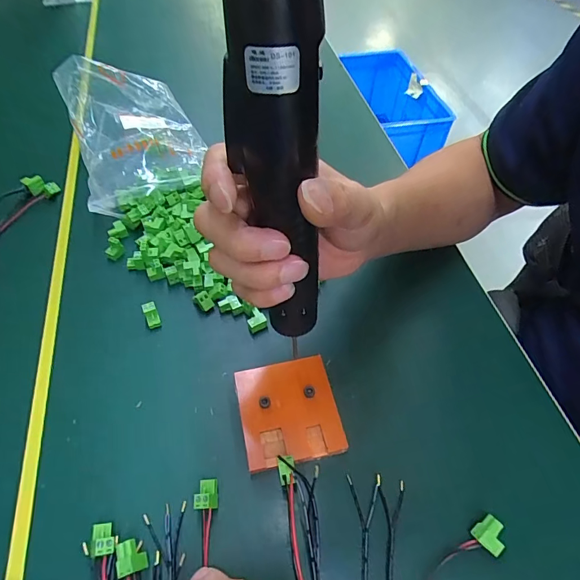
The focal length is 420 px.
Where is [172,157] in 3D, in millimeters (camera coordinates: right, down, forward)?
(-131, -148, 464)

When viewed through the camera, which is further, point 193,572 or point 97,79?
point 97,79

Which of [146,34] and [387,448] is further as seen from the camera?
[146,34]

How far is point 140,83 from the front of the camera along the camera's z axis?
49.9 cm

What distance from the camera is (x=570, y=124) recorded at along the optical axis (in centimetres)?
29.6

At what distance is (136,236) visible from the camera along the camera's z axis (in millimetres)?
432

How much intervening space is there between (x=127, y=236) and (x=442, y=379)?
1.090 feet

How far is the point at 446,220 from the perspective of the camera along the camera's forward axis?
1.229ft

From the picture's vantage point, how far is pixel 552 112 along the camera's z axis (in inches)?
12.36

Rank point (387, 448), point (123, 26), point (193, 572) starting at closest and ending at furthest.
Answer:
point (193, 572)
point (387, 448)
point (123, 26)

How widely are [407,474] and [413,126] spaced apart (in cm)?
93.8

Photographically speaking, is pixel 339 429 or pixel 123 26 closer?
pixel 339 429

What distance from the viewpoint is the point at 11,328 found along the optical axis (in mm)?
390

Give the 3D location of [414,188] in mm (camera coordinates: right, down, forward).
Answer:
(101, -83, 339)

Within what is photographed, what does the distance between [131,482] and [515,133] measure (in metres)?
0.41

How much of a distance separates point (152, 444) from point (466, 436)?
0.761 feet

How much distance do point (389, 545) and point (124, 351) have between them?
0.25 meters

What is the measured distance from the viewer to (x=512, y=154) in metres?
0.36

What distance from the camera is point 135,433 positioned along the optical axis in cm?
31.6

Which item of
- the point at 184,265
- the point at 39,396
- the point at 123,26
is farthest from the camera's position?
the point at 123,26

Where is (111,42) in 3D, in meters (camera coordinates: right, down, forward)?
(-0.408, -0.568, 0.954)

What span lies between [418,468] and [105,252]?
342 millimetres

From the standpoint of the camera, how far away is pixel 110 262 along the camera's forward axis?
1.368 ft
